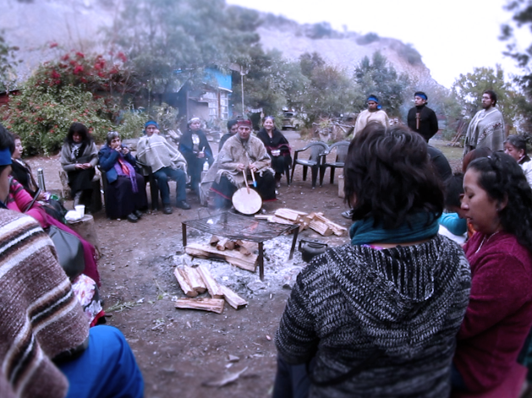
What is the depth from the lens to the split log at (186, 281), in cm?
360.0
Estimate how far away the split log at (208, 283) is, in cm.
360.1
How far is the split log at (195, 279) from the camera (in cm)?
364.4
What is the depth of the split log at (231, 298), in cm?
336.4
